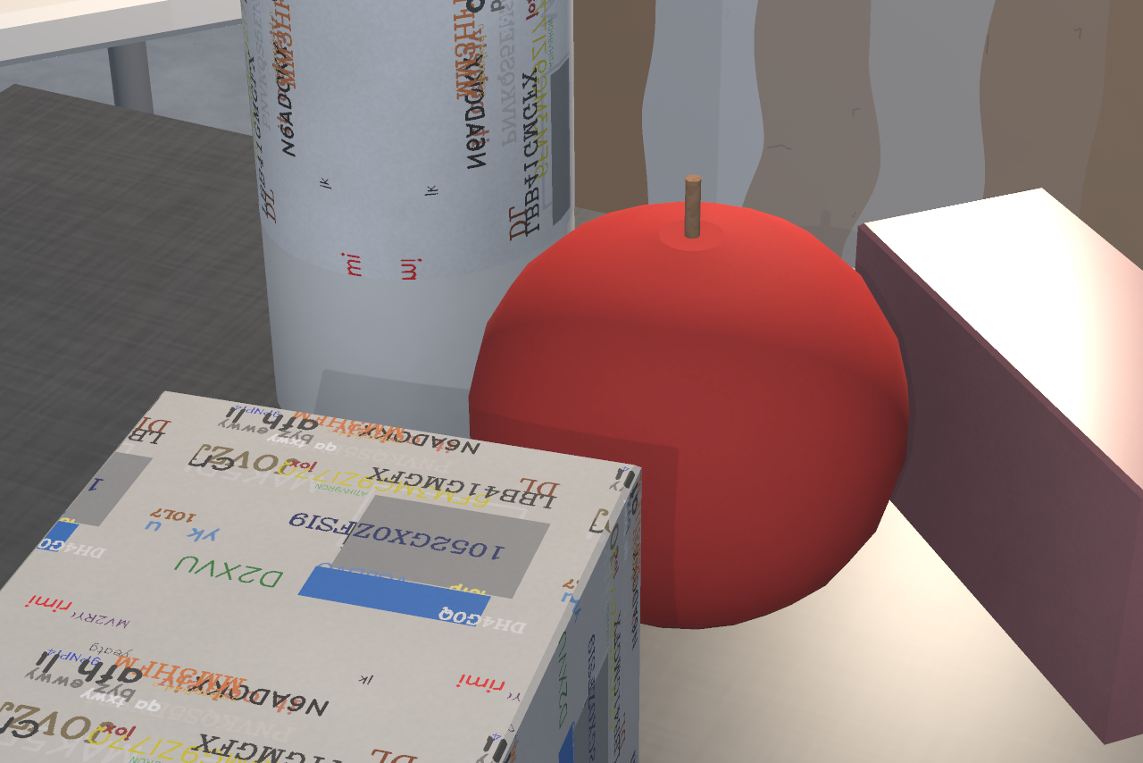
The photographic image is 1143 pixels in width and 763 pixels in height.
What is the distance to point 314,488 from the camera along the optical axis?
30.3 centimetres

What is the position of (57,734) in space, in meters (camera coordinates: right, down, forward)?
(-0.059, 0.040, 0.262)

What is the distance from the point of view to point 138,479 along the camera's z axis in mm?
305

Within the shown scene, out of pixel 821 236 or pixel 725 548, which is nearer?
pixel 725 548

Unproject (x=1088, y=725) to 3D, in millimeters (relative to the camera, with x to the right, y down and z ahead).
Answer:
(83, 55, 369)

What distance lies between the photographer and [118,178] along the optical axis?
1.762ft

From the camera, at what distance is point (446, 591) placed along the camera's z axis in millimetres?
284

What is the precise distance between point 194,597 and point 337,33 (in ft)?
0.451

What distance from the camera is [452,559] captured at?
290mm

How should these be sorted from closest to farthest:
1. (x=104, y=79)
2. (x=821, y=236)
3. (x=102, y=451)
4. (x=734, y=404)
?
(x=734, y=404) → (x=102, y=451) → (x=821, y=236) → (x=104, y=79)

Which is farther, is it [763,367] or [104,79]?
[104,79]

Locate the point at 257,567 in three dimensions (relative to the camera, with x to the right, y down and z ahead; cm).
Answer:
(-3.9, 2.3, 28.9)

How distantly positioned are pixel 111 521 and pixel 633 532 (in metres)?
0.069

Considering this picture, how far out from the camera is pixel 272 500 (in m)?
0.301

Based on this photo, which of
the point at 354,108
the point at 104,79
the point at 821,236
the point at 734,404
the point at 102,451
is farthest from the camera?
the point at 104,79

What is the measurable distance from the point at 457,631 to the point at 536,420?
0.087 metres

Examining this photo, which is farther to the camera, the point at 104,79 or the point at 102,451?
the point at 104,79

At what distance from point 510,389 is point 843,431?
0.053 meters

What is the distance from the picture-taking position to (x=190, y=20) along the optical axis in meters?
1.270

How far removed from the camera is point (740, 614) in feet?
1.223

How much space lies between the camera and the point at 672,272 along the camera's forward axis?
362 millimetres

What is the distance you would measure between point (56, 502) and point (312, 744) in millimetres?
179

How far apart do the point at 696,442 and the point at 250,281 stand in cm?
17.1
